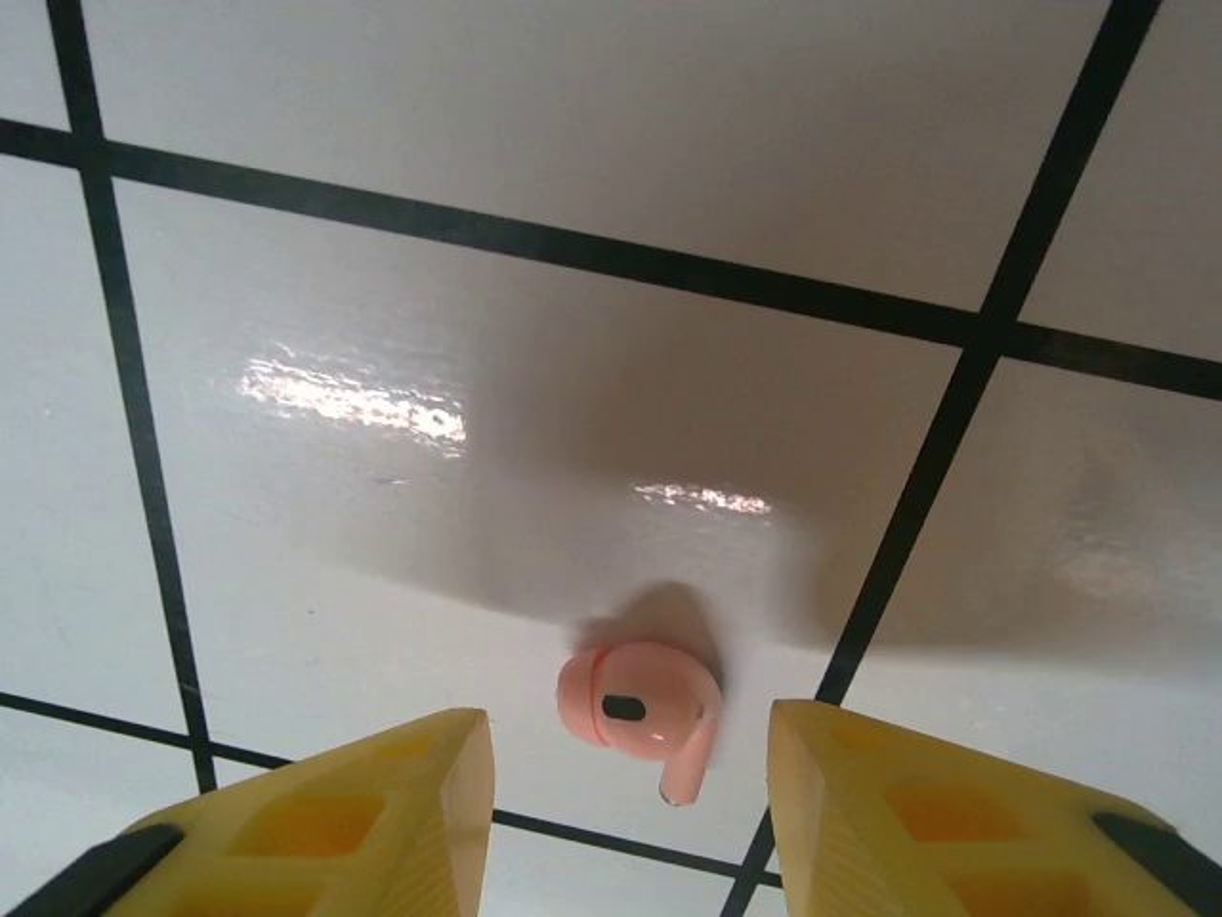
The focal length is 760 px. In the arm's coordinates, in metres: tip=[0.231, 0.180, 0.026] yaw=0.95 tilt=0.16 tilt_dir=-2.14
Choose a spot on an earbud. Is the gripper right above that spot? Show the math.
Earbud: at (638, 698)
Spot straight below the gripper: (637, 686)
Gap right in the picture ≈ 0.000 m
Gap up in the picture ≈ -0.001 m
Picture right, in the arm's axes = (cos(yaw), sin(yaw)) = (cos(0.95), sin(0.95)) = (0.582, 0.813)
Picture up, in the arm's axes = (-sin(yaw), cos(yaw)) = (-0.813, 0.582)
Move = gap right * picture right + gap up * picture up = 0.000 * (0.582, 0.813) + (-0.001) * (-0.813, 0.582) = (0.001, -0.001) m
Goal = tip + move = (0.231, 0.180) + (0.001, -0.001) = (0.232, 0.179) m
Length of the move = sqrt(0.001^2 + (-0.001)^2) = 0.001 m
Lined up (within 0.02 m)? 0.001 < 0.02, so yes
